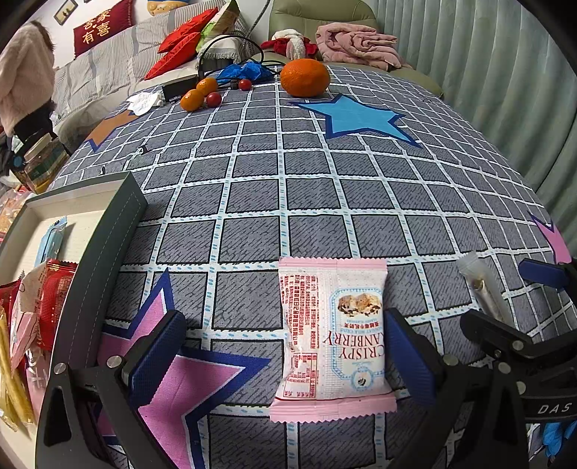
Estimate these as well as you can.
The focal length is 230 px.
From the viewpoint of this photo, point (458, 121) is 0.315 meters away.
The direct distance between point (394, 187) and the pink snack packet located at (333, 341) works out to 0.136 meters.
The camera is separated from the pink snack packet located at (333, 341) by 0.087 meters.
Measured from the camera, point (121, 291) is 0.113 meters away.
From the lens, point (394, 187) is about 0.171 meters away.
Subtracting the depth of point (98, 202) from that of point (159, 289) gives -0.033 meters.
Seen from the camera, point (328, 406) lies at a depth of 0.076 meters.
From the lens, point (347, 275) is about 0.109 meters away.
